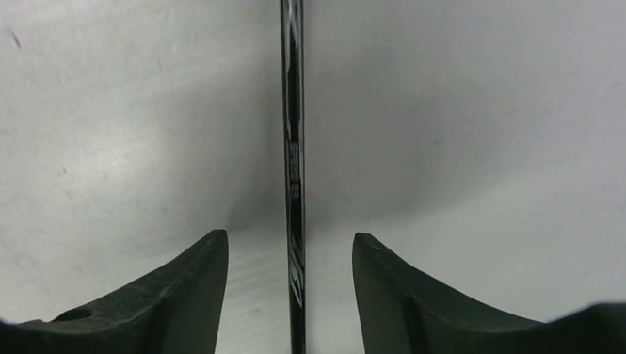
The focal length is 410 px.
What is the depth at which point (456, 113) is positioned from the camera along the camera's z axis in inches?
5.90

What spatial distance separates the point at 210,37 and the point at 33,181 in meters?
0.08

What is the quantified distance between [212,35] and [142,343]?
0.303 ft

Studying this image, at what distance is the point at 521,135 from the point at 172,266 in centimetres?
13.4

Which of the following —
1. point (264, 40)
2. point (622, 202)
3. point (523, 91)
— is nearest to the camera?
point (264, 40)

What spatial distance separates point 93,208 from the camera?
0.469 feet

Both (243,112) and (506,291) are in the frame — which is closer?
(243,112)

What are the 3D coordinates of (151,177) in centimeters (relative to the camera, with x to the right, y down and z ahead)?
(-5.7, 0.0, 14.2)

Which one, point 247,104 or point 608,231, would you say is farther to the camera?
point 608,231

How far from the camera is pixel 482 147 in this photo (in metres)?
0.16

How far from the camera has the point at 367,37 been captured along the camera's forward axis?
0.13 m

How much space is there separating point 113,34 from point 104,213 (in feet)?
0.21

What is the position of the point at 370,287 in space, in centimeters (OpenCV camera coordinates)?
(1.7, 3.3, 12.0)

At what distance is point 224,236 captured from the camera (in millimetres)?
147

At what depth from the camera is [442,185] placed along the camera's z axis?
163mm

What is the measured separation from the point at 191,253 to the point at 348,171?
6.6 cm

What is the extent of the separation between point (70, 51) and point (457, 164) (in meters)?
0.14

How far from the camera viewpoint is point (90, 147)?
0.438 ft

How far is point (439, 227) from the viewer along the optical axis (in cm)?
17.2

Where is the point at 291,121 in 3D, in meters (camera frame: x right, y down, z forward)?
(-0.008, -0.019, 0.141)

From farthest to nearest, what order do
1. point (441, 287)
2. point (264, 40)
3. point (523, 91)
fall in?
point (523, 91) > point (264, 40) > point (441, 287)

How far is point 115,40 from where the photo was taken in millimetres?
121

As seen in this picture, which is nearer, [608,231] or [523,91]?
[523,91]
